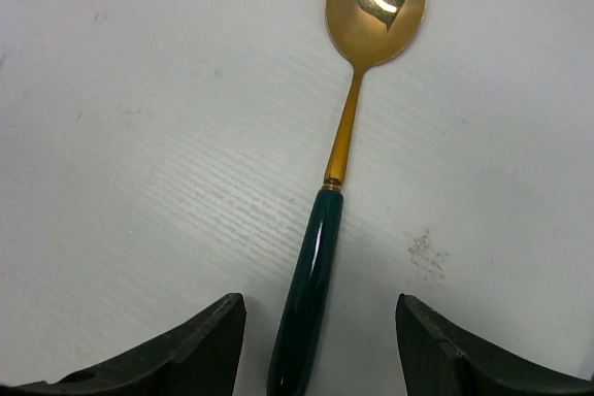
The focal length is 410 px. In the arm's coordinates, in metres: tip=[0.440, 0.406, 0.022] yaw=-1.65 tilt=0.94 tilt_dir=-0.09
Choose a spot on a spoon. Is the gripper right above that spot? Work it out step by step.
Spoon: pixel (370, 31)
Where the gripper would land: (318, 302)
Offset right in the image ≈ 0.021 m
Offset up in the image ≈ 0.104 m
Image right, in the arm's axes = (cos(yaw), sin(yaw)) = (cos(-1.65), sin(-1.65)) = (-0.079, -0.997)
Image up, in the arm's axes = (-sin(yaw), cos(yaw)) = (0.997, -0.079)
Move = offset right · image right + offset up · image up = 0.021 · (-0.079, -0.997) + 0.104 · (0.997, -0.079) = (0.102, -0.029) m
Goal = tip + move = (0.440, 0.406) + (0.102, -0.029) = (0.542, 0.377) m
Distance to move = √(0.102² + (-0.029)²) = 0.106 m
Lined up (within 0.02 m)? 0.106 ≥ 0.02, so no
